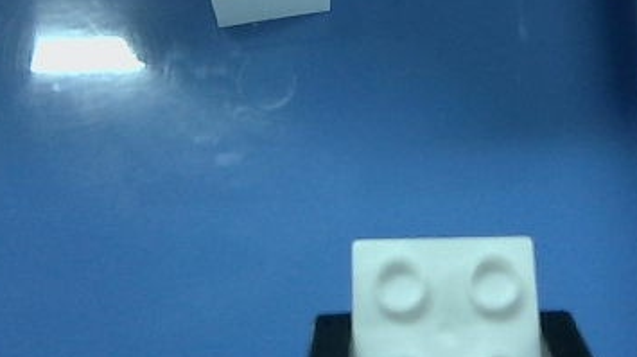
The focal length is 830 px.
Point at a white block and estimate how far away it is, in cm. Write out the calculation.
Position in the image: (445, 311)
Edge pixels: (354, 338), (539, 335)
Size in the image = √((539 − 354)² + (338 − 335)²) = 185 px
True size ≈ 3.1 cm
Depth = focal length × true size / size in the image = 830 × 3.1 / 185 = 13.9 cm
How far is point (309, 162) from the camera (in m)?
0.223
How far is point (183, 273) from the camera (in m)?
0.211
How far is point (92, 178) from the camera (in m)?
0.218
